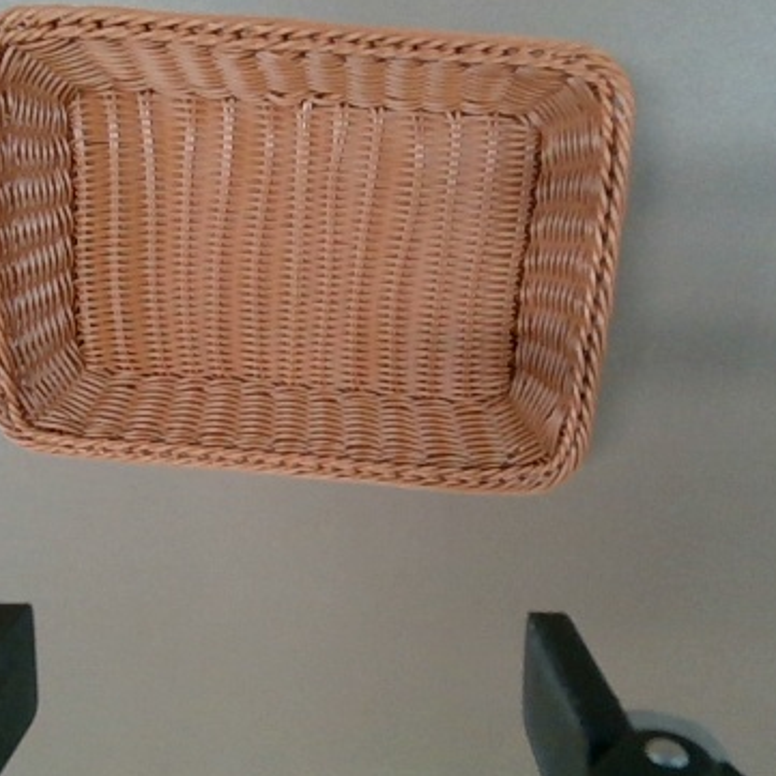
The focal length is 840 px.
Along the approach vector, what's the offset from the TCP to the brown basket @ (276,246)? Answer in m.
0.349

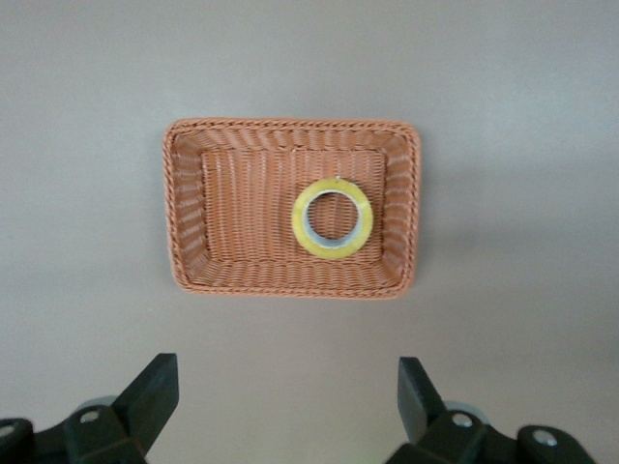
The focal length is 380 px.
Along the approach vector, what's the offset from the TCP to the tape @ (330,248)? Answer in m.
0.369

